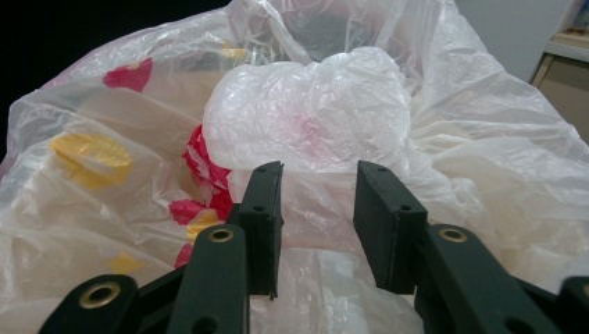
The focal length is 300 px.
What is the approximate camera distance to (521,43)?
118.1 cm

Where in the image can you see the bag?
[313, 113]

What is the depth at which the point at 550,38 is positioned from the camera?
1.107 m

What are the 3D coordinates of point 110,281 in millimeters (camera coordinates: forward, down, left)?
(59, 23, 36)

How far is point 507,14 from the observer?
1.193 m

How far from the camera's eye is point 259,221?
76 millimetres

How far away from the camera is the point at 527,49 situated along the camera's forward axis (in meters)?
1.173

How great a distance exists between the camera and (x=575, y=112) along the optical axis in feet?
3.672

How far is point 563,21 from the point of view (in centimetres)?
107.8

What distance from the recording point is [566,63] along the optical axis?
110.2 cm

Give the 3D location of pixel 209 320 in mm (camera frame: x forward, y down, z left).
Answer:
(49, 25, 14)
